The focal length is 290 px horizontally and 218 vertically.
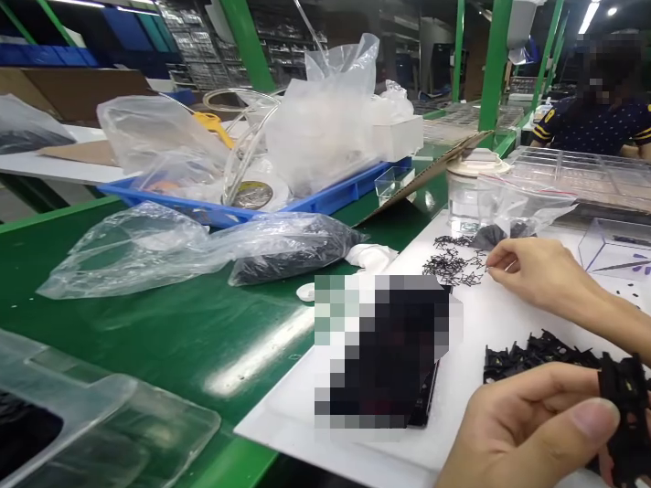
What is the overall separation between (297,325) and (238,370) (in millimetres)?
66

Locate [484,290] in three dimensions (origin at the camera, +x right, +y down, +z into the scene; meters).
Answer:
(0.165, 0.070, 0.287)

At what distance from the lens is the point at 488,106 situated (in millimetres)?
574

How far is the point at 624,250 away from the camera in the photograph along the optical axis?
282mm

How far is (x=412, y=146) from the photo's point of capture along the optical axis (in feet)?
2.343

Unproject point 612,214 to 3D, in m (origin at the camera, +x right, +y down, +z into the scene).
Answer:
(0.440, -0.064, 0.342)

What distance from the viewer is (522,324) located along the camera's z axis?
0.760ft

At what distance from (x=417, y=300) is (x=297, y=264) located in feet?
0.604

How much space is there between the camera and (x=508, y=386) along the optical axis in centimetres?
12.8

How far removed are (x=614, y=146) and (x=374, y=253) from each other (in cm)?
114.4

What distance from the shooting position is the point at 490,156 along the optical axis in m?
0.362

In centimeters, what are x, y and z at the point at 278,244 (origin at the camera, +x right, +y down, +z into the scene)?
(-5.1, 0.0, 40.6)

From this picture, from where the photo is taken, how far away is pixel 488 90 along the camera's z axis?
0.558 m

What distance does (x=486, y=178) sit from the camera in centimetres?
29.8

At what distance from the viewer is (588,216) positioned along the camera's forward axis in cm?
36.5

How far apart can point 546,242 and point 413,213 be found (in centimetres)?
43.4
